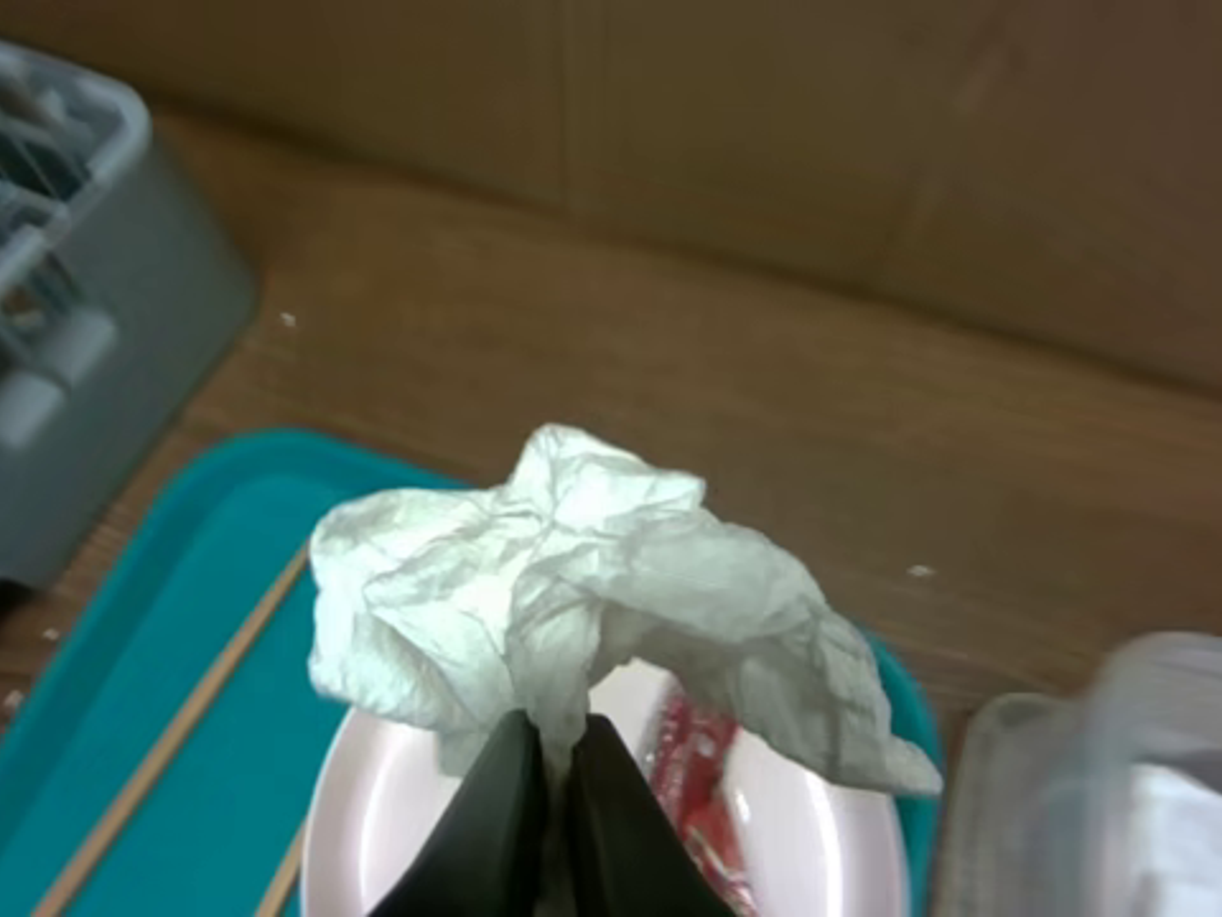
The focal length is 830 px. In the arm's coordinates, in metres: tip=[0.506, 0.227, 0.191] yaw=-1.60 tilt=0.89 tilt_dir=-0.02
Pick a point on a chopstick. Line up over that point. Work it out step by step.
Chopstick: at (212, 683)
Going straight down, the gripper lands at: (562, 828)
Offset right in the image ≈ -0.126 m
Offset up in the image ≈ 0.046 m
Image right, in the arm's axes = (cos(yaw), sin(yaw)) = (cos(-1.60), sin(-1.60)) = (-0.029, -1.000)
Image up, in the arm's axes = (-sin(yaw), cos(yaw)) = (1.000, -0.029)
Move = offset right * image right + offset up * image up = -0.126 * (-0.029, -1.000) + 0.046 * (1.000, -0.029) = (0.050, 0.125) m
Goal = tip + move = (0.506, 0.227) + (0.050, 0.125) = (0.556, 0.352) m
Distance to move = sqrt(0.050^2 + 0.125^2) = 0.135 m
Lined up already (within 0.02 m)? 0.135 >= 0.02, so no
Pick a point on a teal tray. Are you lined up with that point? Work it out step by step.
Teal tray: at (189, 864)
Going straight down, the gripper lands at: (562, 828)
Offset right in the image ≈ -0.124 m
Offset up in the image ≈ -0.013 m
Image right, in the arm's axes = (cos(yaw), sin(yaw)) = (cos(-1.60), sin(-1.60)) = (-0.029, -1.000)
Image up, in the arm's axes = (-sin(yaw), cos(yaw)) = (1.000, -0.029)
Move = offset right * image right + offset up * image up = -0.124 * (-0.029, -1.000) + (-0.013) * (1.000, -0.029) = (-0.009, 0.124) m
Goal = tip + move = (0.506, 0.227) + (-0.009, 0.124) = (0.497, 0.351) m
Distance to move = sqrt((-0.009)^2 + 0.124^2) = 0.124 m
Lined up (within 0.02 m)? 0.124 >= 0.02, so no
